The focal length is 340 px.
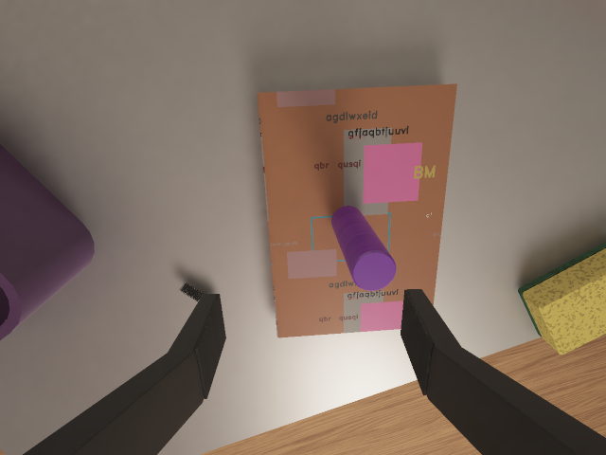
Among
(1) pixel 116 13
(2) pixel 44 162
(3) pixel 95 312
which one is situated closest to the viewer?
(1) pixel 116 13

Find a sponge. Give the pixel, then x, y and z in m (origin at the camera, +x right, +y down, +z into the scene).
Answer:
[569,301], at (0.237, 0.066, 0.306)

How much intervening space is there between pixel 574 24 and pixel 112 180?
1.228ft

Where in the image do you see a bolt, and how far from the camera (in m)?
(191, 291), 0.305 m

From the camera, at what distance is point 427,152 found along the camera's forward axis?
0.859 feet

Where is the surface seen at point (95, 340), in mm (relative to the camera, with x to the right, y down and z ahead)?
(-199, 108, 330)

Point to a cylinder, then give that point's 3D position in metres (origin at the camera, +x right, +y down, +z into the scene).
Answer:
(363,249), at (0.034, 0.013, 0.197)

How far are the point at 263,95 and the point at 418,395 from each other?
1.29 meters

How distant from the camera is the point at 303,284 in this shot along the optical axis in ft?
0.97

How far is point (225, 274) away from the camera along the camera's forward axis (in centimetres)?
31.3

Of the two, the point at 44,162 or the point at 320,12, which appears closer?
the point at 320,12

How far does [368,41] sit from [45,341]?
0.39m

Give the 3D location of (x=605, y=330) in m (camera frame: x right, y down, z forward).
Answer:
(0.281, 0.096, 0.320)

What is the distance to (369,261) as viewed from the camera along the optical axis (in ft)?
0.64

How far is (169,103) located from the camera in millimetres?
260

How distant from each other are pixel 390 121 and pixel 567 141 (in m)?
0.16

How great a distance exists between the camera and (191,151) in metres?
0.27

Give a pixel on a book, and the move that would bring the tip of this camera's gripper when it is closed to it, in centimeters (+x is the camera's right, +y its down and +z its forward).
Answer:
[362,171], offset (4.2, -7.4, 14.1)

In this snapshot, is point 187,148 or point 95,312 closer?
point 187,148

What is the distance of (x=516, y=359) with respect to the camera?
1.20 metres

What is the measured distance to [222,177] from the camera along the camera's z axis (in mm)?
282
